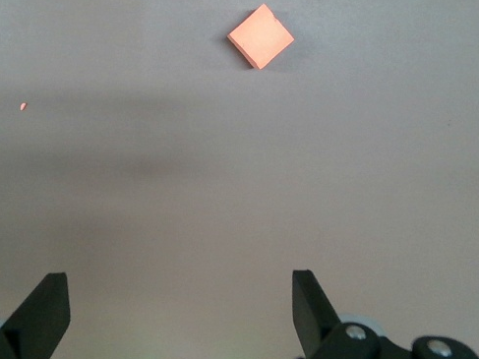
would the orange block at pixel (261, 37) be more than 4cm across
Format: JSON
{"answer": true}
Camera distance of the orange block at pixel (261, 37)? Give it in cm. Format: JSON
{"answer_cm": 50.4}
